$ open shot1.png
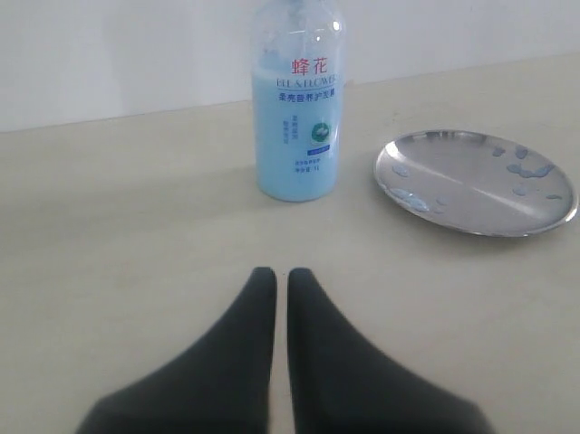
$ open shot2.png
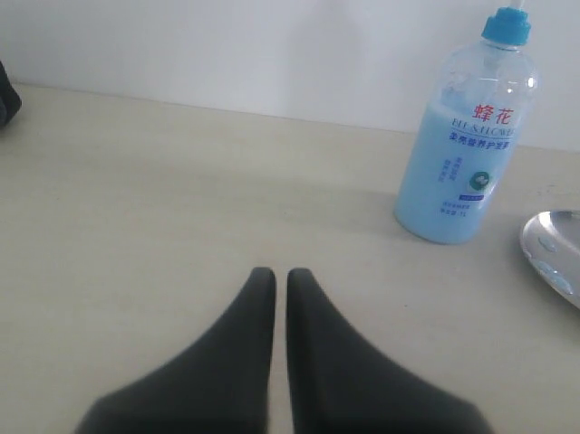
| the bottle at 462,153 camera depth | 0.403 m. |
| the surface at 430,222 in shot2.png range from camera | 0.447 m. |
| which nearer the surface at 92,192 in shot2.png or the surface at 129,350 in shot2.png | The surface at 129,350 in shot2.png. |
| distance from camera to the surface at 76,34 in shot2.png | 0.611 m. |
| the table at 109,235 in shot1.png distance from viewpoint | 0.419 m. |
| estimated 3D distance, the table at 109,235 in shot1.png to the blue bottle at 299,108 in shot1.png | 0.211 m. |
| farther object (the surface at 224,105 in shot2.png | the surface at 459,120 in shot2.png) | The surface at 224,105 in shot2.png. |
